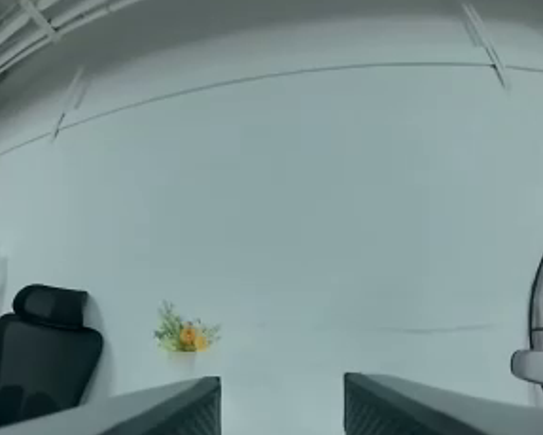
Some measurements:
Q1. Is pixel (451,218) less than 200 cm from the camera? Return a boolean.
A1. true

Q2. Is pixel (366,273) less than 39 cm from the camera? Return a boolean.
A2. false

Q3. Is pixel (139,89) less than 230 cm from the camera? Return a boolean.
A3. true

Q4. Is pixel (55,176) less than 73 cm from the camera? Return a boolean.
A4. false

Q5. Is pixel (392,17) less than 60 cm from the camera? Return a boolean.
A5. false

